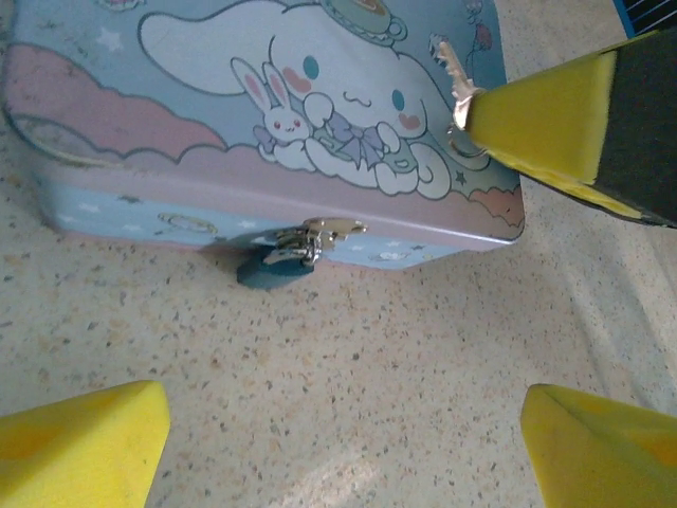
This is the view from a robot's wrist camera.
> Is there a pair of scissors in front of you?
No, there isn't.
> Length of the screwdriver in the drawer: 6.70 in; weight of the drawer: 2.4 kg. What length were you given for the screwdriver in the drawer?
6.70 in
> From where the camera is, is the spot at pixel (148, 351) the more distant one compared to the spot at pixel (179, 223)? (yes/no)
Yes
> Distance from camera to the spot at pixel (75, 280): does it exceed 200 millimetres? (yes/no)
No
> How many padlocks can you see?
There is one padlock.
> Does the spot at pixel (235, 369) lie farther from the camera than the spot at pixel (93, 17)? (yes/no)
Yes
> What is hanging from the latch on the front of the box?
A small dark blue-green padlock.
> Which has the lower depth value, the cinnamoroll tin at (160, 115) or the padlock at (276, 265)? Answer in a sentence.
That's the cinnamoroll tin.
